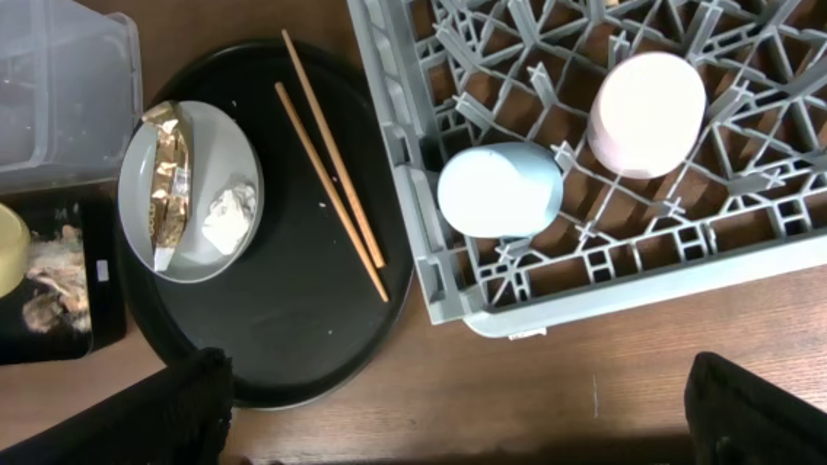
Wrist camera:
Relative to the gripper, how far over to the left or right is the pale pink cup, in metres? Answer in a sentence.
Centering the tool tip on the pale pink cup calls for a sideways translation of 0.107 metres right.

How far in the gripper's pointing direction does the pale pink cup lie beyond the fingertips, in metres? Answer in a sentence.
Looking down the gripper's axis, the fingertips are behind the pale pink cup by 0.196 metres.

